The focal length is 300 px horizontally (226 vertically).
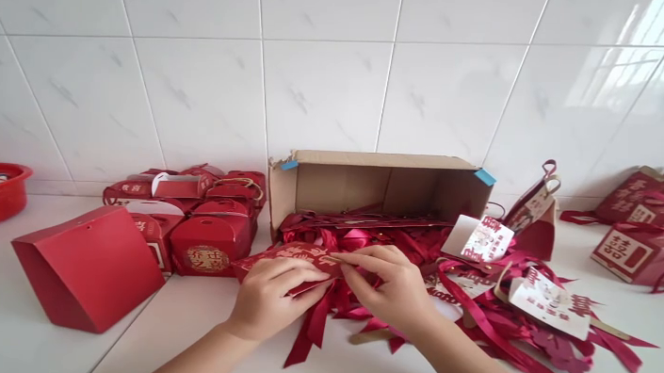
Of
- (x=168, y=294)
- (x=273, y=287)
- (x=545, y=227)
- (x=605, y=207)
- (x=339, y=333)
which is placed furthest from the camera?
(x=605, y=207)

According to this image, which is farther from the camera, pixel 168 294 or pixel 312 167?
pixel 312 167

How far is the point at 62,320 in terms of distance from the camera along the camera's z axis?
0.985 ft

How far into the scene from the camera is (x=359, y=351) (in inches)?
12.23

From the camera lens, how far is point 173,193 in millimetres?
562

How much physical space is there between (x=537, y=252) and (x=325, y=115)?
531 mm

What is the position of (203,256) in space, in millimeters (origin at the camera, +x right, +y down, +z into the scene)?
(-185, 133, 404)

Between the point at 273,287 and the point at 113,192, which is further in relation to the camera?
the point at 113,192

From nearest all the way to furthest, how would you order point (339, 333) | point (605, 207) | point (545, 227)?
point (339, 333) → point (545, 227) → point (605, 207)

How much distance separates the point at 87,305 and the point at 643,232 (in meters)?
0.77

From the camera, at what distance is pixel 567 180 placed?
76.1 cm

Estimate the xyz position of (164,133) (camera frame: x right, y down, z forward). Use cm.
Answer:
(-38.8, -16.3, 68.1)

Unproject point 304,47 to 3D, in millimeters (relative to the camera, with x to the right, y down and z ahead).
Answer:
(-56, -352, 612)

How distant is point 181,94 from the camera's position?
63.9 cm

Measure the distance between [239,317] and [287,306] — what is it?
0.155 ft

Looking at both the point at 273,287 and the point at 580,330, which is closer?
the point at 273,287

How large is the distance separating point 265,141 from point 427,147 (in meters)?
0.37

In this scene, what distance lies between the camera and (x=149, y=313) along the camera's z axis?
0.34 metres

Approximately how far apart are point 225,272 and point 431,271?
30.9cm

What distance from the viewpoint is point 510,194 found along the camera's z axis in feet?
2.60

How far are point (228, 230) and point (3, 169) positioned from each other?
649 mm

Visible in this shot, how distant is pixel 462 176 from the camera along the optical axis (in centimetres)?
55.6

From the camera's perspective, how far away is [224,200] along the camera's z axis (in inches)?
19.88
